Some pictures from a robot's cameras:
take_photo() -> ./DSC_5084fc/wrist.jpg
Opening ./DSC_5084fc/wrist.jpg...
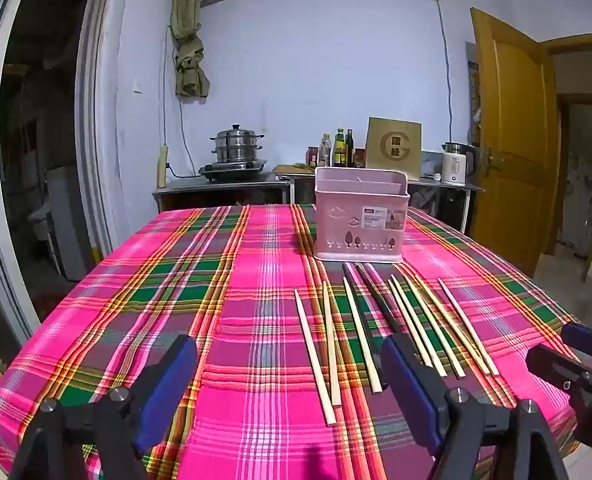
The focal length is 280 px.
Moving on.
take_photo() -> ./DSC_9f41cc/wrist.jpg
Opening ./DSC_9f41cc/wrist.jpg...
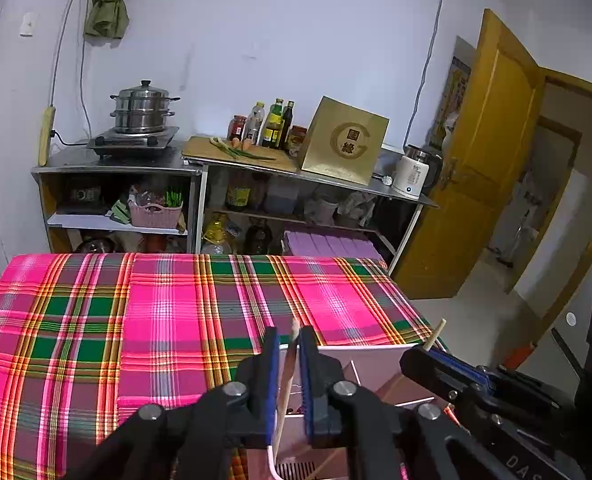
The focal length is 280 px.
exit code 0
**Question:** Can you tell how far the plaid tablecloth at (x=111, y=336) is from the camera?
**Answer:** ~0.28 metres.

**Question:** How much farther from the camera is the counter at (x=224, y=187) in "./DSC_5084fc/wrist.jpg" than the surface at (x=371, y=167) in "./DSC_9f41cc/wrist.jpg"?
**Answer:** 0.21 metres.

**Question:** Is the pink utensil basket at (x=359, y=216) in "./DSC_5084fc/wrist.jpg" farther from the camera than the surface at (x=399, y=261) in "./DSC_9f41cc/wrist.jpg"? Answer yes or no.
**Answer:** No.

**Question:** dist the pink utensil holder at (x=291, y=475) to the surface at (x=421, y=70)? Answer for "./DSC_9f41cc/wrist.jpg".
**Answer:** ~1.84 metres.

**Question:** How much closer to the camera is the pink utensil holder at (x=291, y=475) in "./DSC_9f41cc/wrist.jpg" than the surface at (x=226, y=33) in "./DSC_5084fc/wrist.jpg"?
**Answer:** 1.24 metres.

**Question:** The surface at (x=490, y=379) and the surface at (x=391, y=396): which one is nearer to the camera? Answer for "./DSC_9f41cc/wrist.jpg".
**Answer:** The surface at (x=490, y=379).

